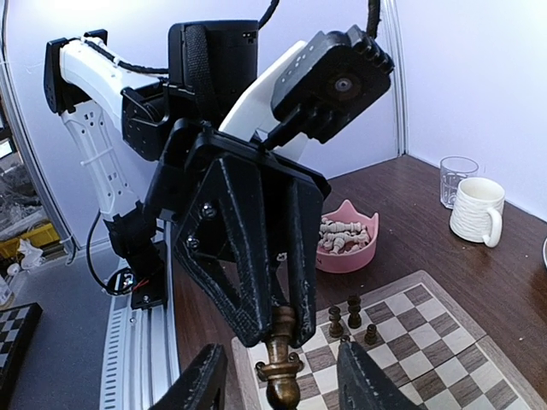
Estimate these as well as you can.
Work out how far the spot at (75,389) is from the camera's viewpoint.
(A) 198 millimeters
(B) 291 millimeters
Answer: (B)
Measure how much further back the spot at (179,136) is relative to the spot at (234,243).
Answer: 21 millimeters
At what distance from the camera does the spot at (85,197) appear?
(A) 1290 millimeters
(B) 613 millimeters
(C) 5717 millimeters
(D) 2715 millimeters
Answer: (B)
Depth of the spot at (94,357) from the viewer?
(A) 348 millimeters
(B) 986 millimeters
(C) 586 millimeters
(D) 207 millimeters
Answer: (A)
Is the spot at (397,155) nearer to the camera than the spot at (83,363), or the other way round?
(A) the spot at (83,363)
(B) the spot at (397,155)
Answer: (A)
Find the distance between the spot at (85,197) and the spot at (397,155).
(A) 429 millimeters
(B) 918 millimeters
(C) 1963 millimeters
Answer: (B)
